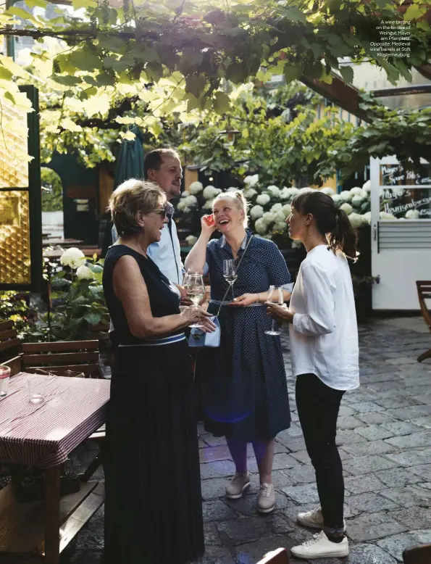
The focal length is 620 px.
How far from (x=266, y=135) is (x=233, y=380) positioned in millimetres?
8255

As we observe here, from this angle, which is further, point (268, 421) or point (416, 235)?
point (416, 235)

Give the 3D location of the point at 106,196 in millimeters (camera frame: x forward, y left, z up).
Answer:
(19562, 3448, 2724)

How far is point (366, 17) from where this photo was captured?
3.08m

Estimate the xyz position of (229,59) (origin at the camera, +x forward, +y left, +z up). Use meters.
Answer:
(3.11, -0.07, 1.12)

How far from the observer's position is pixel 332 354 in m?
3.01

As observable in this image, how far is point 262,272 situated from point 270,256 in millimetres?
114

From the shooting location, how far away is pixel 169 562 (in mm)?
2877

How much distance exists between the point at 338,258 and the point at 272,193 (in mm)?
7918

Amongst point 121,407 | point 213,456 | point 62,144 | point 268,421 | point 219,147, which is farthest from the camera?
point 219,147

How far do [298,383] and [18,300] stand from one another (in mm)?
4412

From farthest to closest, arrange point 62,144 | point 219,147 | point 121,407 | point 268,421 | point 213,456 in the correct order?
point 219,147
point 62,144
point 213,456
point 268,421
point 121,407

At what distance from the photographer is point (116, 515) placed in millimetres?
2854

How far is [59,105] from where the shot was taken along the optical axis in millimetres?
8641

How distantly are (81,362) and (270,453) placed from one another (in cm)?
193

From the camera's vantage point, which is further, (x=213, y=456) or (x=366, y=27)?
(x=213, y=456)

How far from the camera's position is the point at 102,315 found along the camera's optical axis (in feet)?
17.8

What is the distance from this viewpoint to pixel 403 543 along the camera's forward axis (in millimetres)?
3281

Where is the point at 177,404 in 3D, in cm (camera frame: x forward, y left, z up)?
(291, 18, -58)

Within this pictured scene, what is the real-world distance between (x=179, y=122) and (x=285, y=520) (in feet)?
30.4

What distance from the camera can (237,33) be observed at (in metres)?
2.88

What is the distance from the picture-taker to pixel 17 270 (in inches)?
210

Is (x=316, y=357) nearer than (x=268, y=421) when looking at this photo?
Yes
